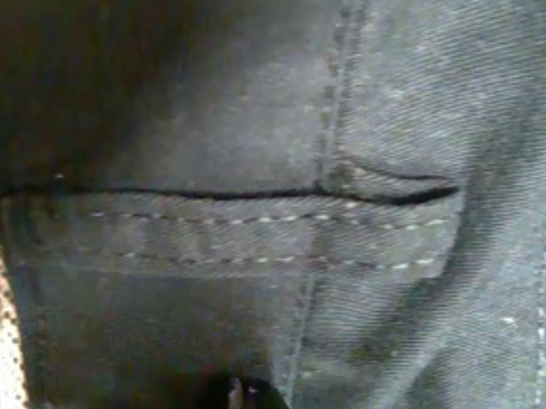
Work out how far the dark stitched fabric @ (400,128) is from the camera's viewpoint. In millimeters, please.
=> 112 millimeters
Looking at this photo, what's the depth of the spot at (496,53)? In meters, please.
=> 0.112 meters
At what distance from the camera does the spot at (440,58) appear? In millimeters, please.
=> 110 millimeters
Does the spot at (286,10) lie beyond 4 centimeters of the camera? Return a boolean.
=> True
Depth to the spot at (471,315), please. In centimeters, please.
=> 13.1 centimeters
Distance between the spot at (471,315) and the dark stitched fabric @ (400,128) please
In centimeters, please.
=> 4.5 centimeters
